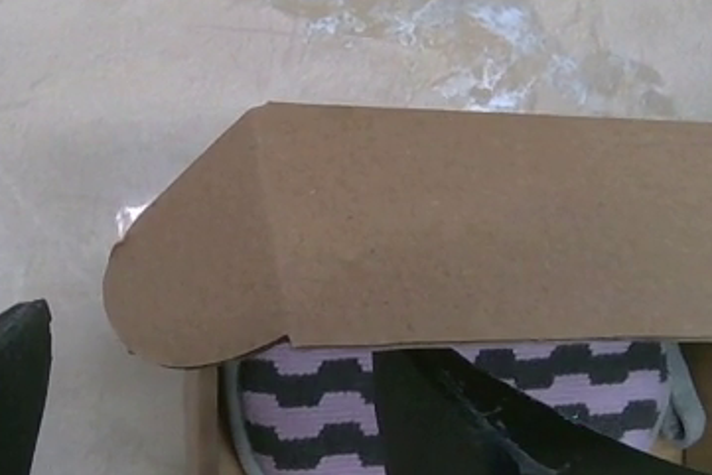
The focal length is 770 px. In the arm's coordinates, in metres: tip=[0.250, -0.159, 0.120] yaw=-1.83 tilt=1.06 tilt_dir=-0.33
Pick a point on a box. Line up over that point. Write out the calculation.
Box: pixel (328, 225)
Spot straight below the gripper: (208, 324)
Error right in the picture ≈ 0.011 m
Error up in the picture ≈ 0.009 m
Picture right, in the arm's axes = (cos(yaw), sin(yaw)) = (cos(-1.83), sin(-1.83)) = (-0.256, -0.967)
Picture up, in the arm's axes = (-sin(yaw), cos(yaw)) = (0.967, -0.256)
Move = error right * picture right + error up * picture up = 0.011 * (-0.256, -0.967) + 0.009 * (0.967, -0.256) = (0.006, -0.013) m
Target = tip + move = (0.250, -0.159) + (0.006, -0.013) = (0.256, -0.172) m
Distance to move = sqrt(0.006^2 + (-0.013)^2) = 0.014 m
Lined up to begin with (within 0.02 m)? 0.014 < 0.02, so yes
